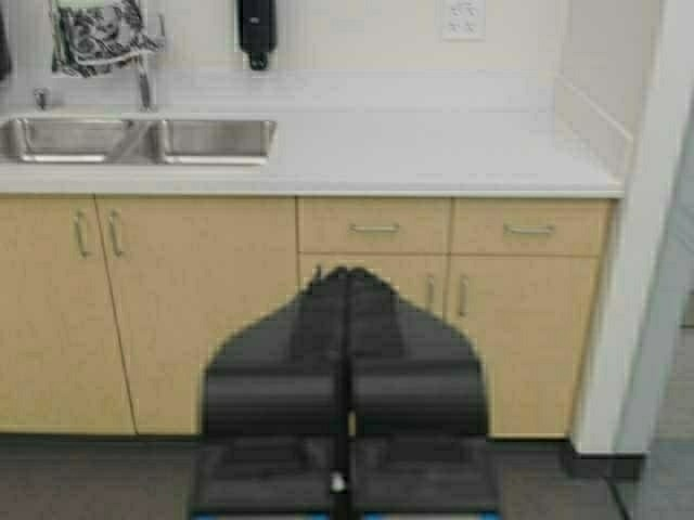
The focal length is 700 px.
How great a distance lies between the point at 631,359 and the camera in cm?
157.0

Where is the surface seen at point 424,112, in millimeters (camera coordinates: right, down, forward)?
(126, -358, 1868)

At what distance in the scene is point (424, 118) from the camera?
181.1 cm

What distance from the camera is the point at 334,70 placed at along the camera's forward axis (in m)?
1.86

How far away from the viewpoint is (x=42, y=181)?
4.578 ft

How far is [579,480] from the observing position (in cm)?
170.5

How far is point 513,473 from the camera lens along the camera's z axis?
1720 millimetres

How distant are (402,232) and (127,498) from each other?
0.92 meters

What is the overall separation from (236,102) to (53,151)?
0.49m

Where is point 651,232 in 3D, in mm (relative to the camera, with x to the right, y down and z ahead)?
(565, -28, 1441)

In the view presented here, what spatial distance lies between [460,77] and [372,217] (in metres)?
0.62

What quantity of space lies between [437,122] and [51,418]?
120.3 cm

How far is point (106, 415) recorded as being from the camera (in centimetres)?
169.6

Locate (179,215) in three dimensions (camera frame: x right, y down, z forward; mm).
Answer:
(-411, -64, 1452)

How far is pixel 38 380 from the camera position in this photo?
1652 mm

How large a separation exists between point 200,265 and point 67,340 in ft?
1.26

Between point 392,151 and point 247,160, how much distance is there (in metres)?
0.45

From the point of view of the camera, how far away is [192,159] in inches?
71.45
